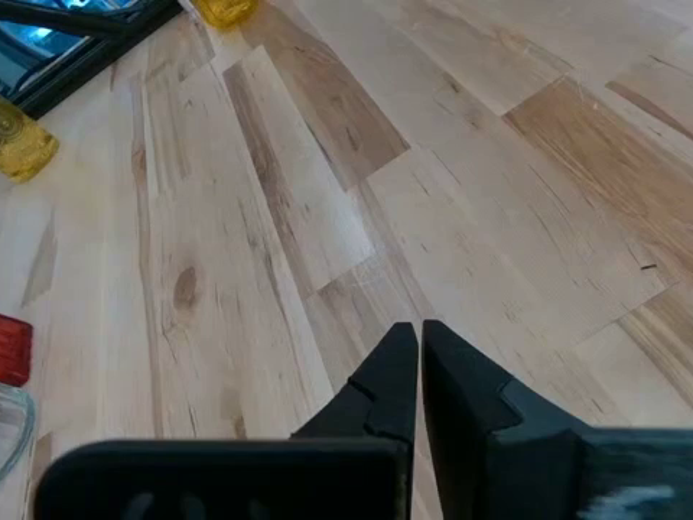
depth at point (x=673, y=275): 0.155 m.
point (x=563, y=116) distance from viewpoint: 0.213 m.
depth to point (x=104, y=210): 0.384 m.
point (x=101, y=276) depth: 0.332 m.
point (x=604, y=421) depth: 0.143 m.
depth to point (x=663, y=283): 0.155 m.
